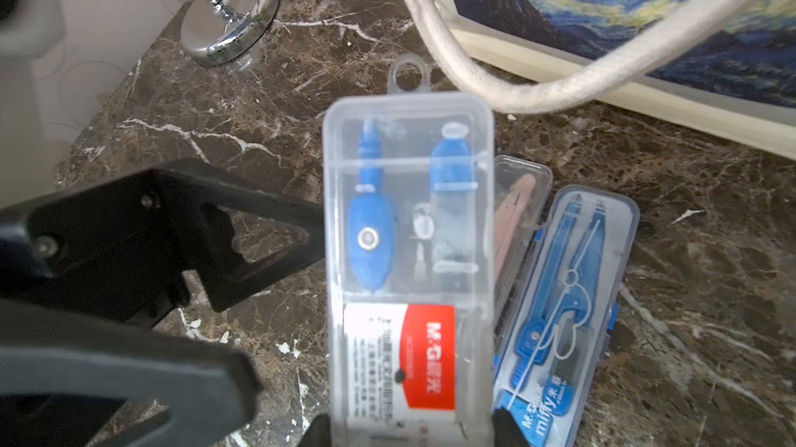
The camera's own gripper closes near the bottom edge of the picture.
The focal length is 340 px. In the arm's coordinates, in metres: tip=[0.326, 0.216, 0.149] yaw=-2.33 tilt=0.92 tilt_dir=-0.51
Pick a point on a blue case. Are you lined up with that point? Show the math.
Blue case: at (555, 340)
Where the gripper would land if lowered straight down: (413, 430)
Offset right in the image ≈ 0.048 m
Offset up in the image ≈ 0.038 m
Image right, in the arm's axes = (cos(yaw), sin(yaw)) = (cos(-2.33), sin(-2.33)) = (-0.688, -0.725)
Image up, in the arm's axes = (-sin(yaw), cos(yaw)) = (0.725, -0.688)
Move = offset right × image right + offset up × image up = 0.048 × (-0.688, -0.725) + 0.038 × (0.725, -0.688) = (-0.005, -0.061) m
Goal = tip + move = (0.326, 0.216) + (-0.005, -0.061) = (0.321, 0.155) m
Length of the move = √((-0.005)² + (-0.061)²) = 0.061 m
Lined up (within 0.02 m)? 0.061 ≥ 0.02, so no
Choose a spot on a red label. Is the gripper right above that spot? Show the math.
Red label: at (428, 363)
Where the gripper would land if lowered straight down: (413, 430)
Offset right in the image ≈ 0.011 m
Offset up in the image ≈ 0.015 m
Image right, in the arm's axes = (cos(yaw), sin(yaw)) = (cos(-2.33), sin(-2.33)) = (-0.688, -0.725)
Image up, in the arm's axes = (-sin(yaw), cos(yaw)) = (0.725, -0.688)
Move = offset right × image right + offset up × image up = 0.011 × (-0.688, -0.725) + 0.015 × (0.725, -0.688) = (0.003, -0.018) m
Goal = tip + move = (0.326, 0.216) + (0.003, -0.018) = (0.329, 0.198) m
Length of the move = √(0.003² + (-0.018)²) = 0.018 m
Lined up (within 0.02 m)? 0.018 < 0.02, so yes
